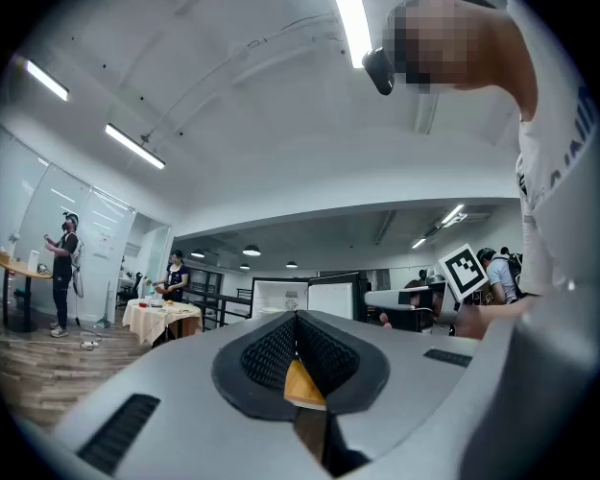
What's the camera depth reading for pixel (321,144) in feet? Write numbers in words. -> Seven feet.
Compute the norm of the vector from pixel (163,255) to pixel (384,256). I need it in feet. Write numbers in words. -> Twenty feet.
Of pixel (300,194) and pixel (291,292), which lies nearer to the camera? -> Pixel (291,292).
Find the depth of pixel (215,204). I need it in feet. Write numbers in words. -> Nine feet.
